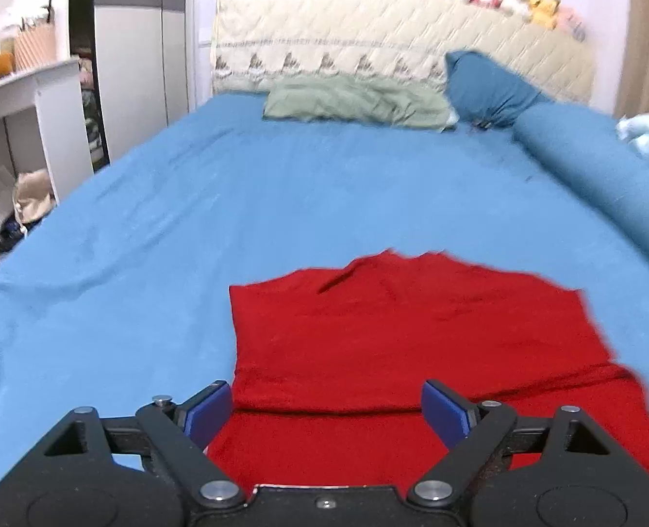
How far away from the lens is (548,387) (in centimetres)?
27.4

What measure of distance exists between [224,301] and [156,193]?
13.20 inches

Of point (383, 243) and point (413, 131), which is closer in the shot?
point (383, 243)

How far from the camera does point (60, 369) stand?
0.890ft

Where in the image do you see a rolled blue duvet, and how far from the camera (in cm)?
[622,186], 56.2 cm

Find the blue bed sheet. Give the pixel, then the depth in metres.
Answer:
(185, 239), 0.469 metres

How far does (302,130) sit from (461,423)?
0.983m

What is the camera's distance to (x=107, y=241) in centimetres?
45.1

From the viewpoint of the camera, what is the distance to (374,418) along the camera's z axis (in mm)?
260

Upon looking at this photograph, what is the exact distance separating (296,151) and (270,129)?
0.221 meters

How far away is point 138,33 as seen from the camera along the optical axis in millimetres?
940

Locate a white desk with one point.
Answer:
(15, 113)

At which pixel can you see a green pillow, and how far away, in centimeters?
(355,104), 109.2 centimeters

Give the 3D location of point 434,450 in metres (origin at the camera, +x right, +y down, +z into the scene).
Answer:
(0.083, 0.139, 0.234)

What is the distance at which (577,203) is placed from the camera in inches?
27.63

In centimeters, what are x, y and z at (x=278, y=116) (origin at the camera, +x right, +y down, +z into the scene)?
(-14.7, -47.9, 108.8)

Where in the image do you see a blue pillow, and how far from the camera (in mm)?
(486, 89), 1209 mm

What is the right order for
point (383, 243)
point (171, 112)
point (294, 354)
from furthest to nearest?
1. point (171, 112)
2. point (383, 243)
3. point (294, 354)

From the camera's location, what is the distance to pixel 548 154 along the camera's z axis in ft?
2.817

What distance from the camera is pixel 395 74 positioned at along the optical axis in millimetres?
1350

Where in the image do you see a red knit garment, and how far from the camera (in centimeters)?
[408, 337], 33.0 centimeters

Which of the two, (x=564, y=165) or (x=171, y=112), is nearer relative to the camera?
(x=564, y=165)

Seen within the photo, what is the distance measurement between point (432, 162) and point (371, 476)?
747 mm
